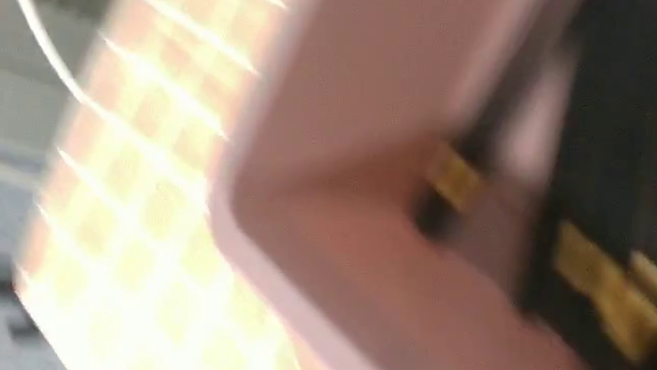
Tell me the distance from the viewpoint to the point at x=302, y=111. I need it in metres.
0.360 m
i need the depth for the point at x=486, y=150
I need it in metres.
0.377 m
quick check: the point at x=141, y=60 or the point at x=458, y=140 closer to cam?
The point at x=458, y=140
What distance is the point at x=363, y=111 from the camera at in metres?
0.379 m
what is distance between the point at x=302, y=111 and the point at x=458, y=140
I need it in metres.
0.072 m
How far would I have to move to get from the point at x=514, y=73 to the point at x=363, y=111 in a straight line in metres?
0.064 m
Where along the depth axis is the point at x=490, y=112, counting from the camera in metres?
0.378 m
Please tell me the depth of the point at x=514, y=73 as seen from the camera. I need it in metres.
0.372 m
